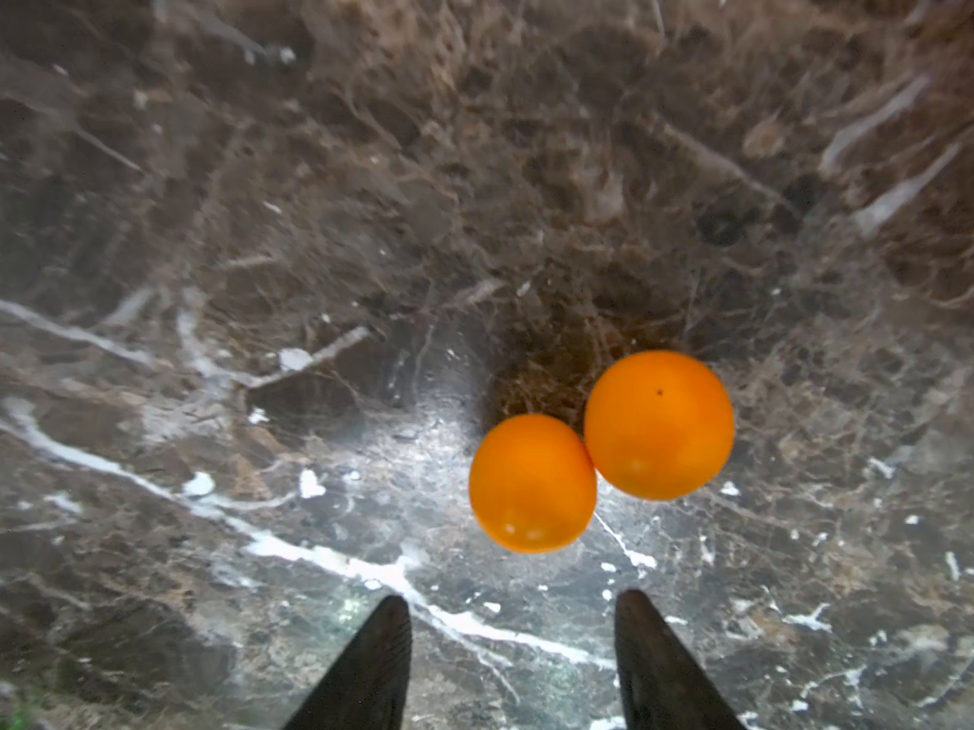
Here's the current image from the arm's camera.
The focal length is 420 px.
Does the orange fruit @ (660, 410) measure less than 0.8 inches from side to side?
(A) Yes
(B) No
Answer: B
